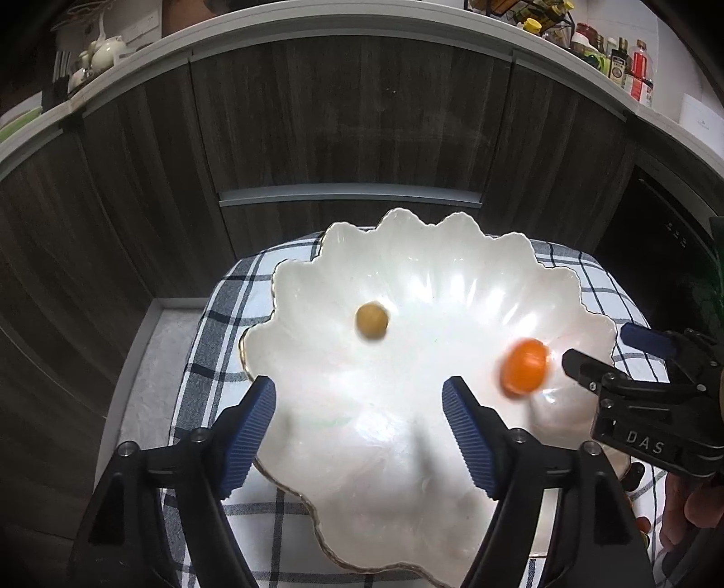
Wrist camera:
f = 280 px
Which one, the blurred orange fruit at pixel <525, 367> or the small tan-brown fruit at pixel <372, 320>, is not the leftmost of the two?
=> the blurred orange fruit
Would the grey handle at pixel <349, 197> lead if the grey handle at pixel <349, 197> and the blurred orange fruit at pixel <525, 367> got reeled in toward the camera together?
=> no
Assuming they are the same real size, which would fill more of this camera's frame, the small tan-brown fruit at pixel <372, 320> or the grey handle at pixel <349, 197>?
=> the small tan-brown fruit
